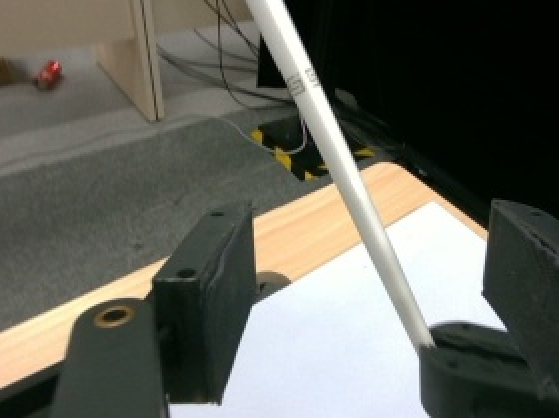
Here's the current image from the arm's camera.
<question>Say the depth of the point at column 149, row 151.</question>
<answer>62.1 inches.</answer>
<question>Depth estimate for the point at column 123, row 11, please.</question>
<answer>55.8 inches.</answer>
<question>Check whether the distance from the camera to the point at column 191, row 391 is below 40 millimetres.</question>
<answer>No.</answer>
